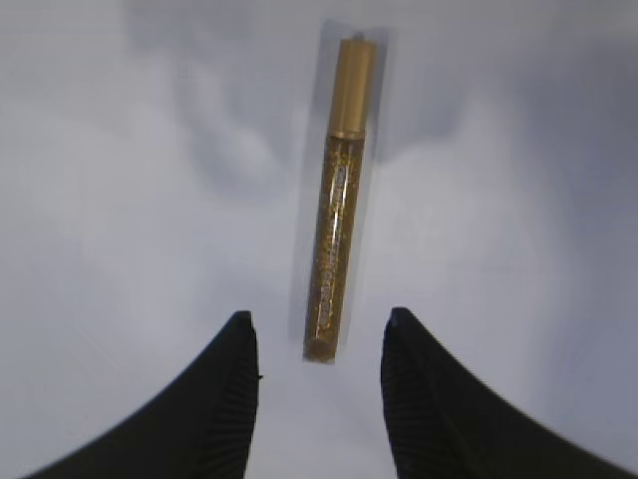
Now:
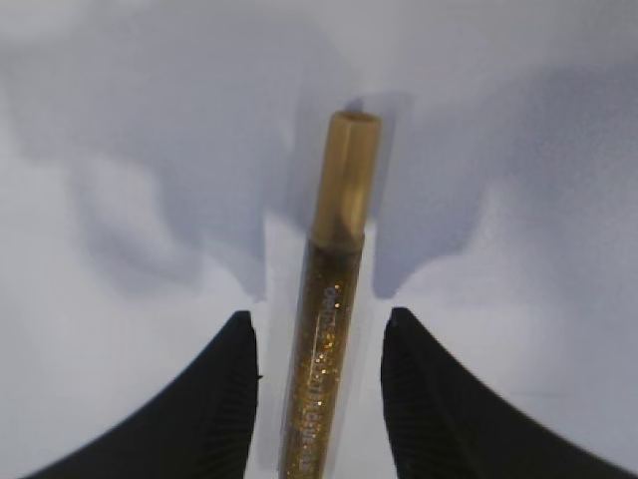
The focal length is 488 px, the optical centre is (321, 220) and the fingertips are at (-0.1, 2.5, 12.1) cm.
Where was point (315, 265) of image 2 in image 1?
[330, 150]
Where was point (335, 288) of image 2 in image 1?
[344, 167]
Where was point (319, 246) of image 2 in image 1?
[333, 136]
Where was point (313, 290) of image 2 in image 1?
[329, 170]
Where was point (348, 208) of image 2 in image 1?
[353, 107]
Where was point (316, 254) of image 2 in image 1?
[331, 142]
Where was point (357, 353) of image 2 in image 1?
[364, 226]
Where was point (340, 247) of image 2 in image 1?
[348, 136]
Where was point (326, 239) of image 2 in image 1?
[338, 130]
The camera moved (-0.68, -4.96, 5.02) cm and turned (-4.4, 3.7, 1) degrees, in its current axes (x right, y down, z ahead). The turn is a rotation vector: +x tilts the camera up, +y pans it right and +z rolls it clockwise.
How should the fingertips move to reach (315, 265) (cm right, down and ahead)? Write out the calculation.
Same point in image 1: (330, 150)
Lens distortion: small
Without the rotation = (330, 150) rotated by (4.4, -3.7, -1) degrees = (297, 111)
Disparity in y = 111 - 265 = -154 px
Pixels from centre = 111 - 220 = -109 px
Depth = (focal length * move down - pixels from centre * move ahead) / disparity = (488 * (-4.96) - (-109) * 5.02) / (-154) = (-2420.48 - (-547.18)) / (-154) = -1873.3 / (-154) = 12.2 cm
Right of the camera = (x - centre x) * depth / focal length = (315 - 321) * 12.2 / 488 = -0.1 cm
Down from the camera = (y - centre y) * depth / focal length = (265 - 220) * 12.2 / 488 = 1.1 cm
Offset = (right, down, depth) - fingertips = (-0.1, 1.1, 12.2) - (-0.1, 2.5, 12.1) = (0.0, -1.4, 0.1) cm
Between the fingers? maybe
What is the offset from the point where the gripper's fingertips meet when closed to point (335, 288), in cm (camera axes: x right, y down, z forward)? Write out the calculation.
Same point in image 1: (344, 167)
Lens distortion: small
Without the rotation = (344, 167) rotated by (4.4, -3.7, -1) degrees = (311, 129)
Disparity in y = 129 - 288 = -159 px
Pixels from centre = 129 - 220 = -91 px
Depth = (focal length * move down - pixels from centre * move ahead) / disparity = (488 * (-4.96) - (-91) * 5.02) / (-159) = (-2420.48 - (-456.82)) / (-159) = -1963.66 / (-159) = 12.4 cm
Right of the camera = (x - centre x) * depth / focal length = (335 - 321) * 12.4 / 488 = 0.4 cm
Down from the camera = (y - centre y) * depth / focal length = (288 - 220) * 12.4 / 488 = 1.7 cm
Offset = (right, down, depth) - fingertips = (0.4, 1.7, 12.4) - (-0.1, 2.5, 12.1) = (0.5, -0.8, 0.3) cm
Between the fingers? maybe
